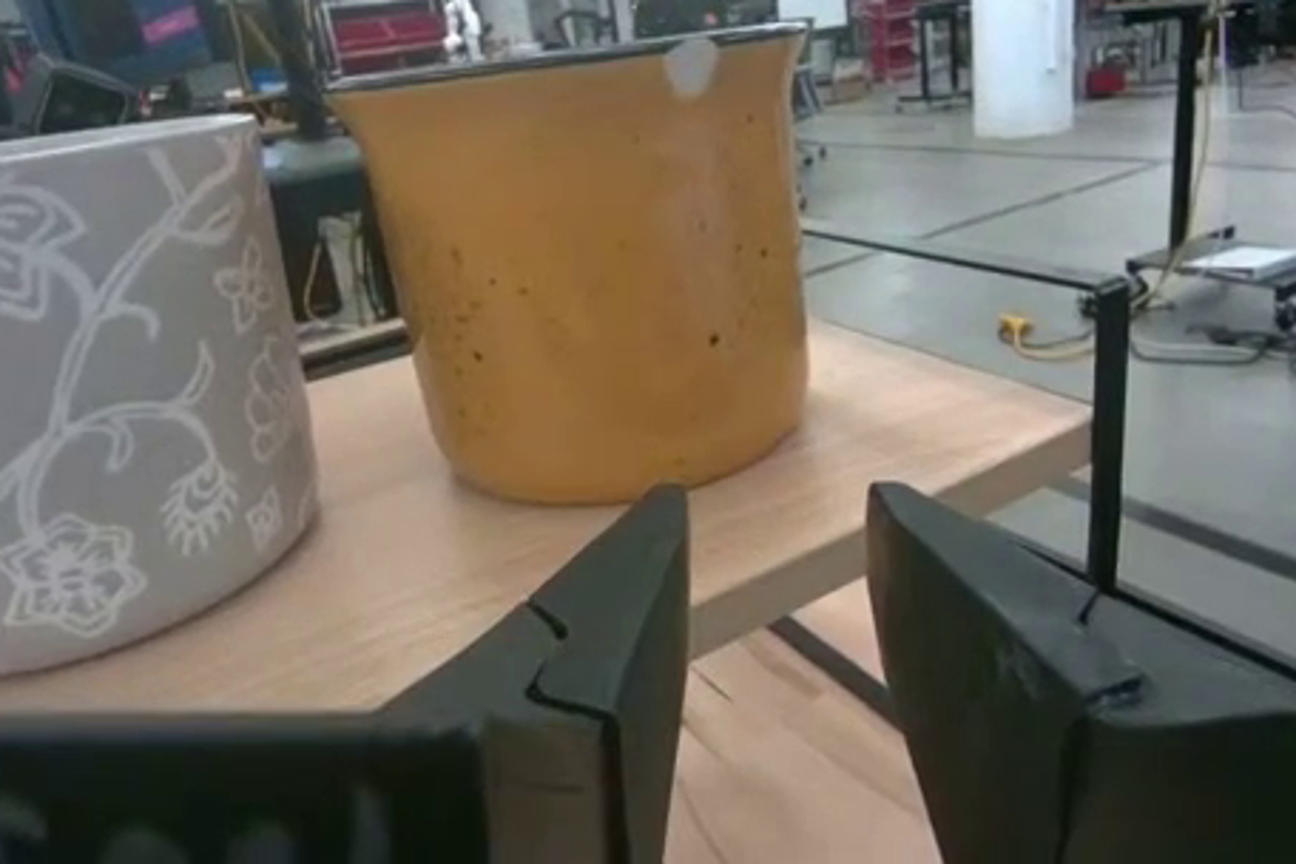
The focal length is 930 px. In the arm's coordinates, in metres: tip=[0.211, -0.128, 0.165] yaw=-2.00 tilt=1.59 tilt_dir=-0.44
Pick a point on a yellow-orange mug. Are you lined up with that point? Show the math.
Yellow-orange mug: at (601, 268)
Spot straight below the gripper: (788, 770)
Gap right in the picture ≈ -0.028 m
Gap up in the picture ≈ 0.087 m
Picture right, in the arm's axes = (cos(yaw), sin(yaw)) = (cos(-2.00), sin(-2.00)) = (-0.416, -0.909)
Picture up, in the arm's axes = (-sin(yaw), cos(yaw)) = (0.909, -0.416)
Move = gap right × picture right + gap up × picture up = -0.028 × (-0.416, -0.909) + 0.087 × (0.909, -0.416) = (0.091, -0.011) m
Target = tip + move = (0.211, -0.128) + (0.091, -0.011) = (0.302, -0.139) m
Distance to move = √(0.091² + (-0.011)²) = 0.092 m
Lined up (within 0.02 m)? 0.092 ≥ 0.02, so no
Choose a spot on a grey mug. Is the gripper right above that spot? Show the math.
Grey mug: at (35, 396)
Spot straight below the gripper: (788, 770)
Gap right in the picture ≈ -0.119 m
Gap up in the picture ≈ 0.046 m
Picture right, in the arm's axes = (cos(yaw), sin(yaw)) = (cos(-2.00), sin(-2.00)) = (-0.416, -0.909)
Picture up, in the arm's axes = (-sin(yaw), cos(yaw)) = (0.909, -0.416)
Move = gap right × picture right + gap up × picture up = -0.119 × (-0.416, -0.909) + 0.046 × (0.909, -0.416) = (0.091, 0.089) m
Target = tip + move = (0.211, -0.128) + (0.091, 0.089) = (0.302, -0.039) m
Distance to move = √(0.091² + 0.089²) = 0.127 m
Lined up (within 0.02 m)? 0.127 ≥ 0.02, so no
